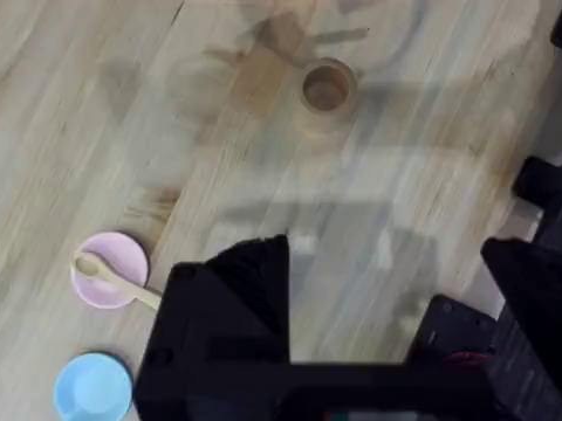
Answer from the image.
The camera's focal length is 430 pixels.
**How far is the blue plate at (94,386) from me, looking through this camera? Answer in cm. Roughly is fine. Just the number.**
44

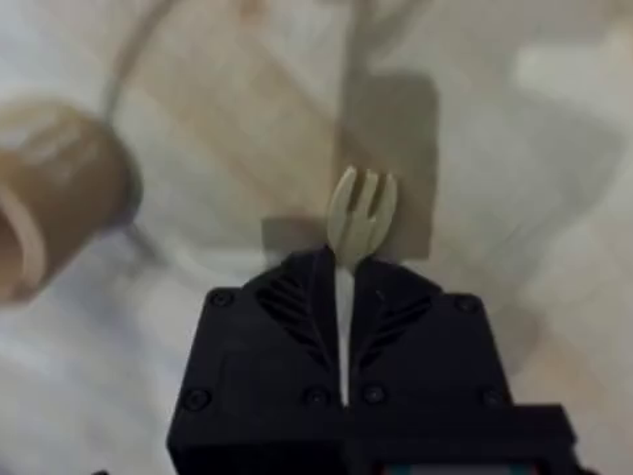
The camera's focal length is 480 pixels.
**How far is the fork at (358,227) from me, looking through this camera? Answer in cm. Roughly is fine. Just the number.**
20

